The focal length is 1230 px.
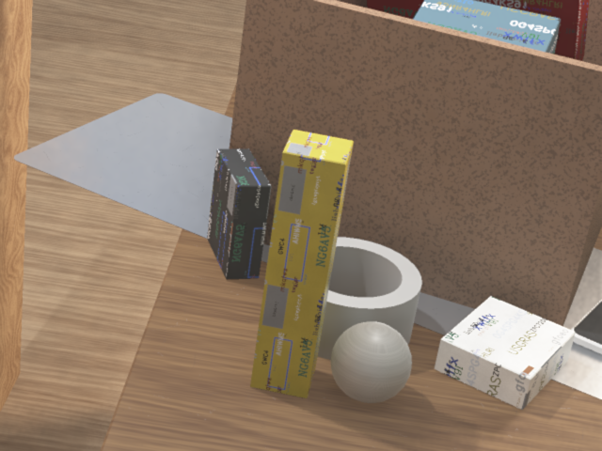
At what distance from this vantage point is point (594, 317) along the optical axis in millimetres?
999

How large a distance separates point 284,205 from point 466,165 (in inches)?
8.38

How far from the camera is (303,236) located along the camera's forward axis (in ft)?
2.638

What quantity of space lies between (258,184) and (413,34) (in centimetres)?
16.6

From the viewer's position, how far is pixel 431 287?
1.009 meters

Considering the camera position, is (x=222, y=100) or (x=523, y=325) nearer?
(x=523, y=325)

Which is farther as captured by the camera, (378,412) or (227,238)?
(227,238)

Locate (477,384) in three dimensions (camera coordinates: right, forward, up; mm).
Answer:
(129, 897, -116)

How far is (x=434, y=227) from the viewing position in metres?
0.986

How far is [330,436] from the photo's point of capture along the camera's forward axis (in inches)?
32.57

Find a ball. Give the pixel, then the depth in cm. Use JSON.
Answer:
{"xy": [371, 362], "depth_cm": 83.3}

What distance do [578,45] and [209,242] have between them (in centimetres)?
42.0

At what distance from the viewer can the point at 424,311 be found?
0.988 m

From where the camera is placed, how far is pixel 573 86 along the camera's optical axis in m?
0.899

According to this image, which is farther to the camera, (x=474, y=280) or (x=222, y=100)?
(x=222, y=100)

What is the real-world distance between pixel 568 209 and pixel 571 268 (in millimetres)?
50

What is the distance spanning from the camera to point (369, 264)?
969mm

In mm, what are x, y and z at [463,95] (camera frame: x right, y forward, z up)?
(123, 932, 99)
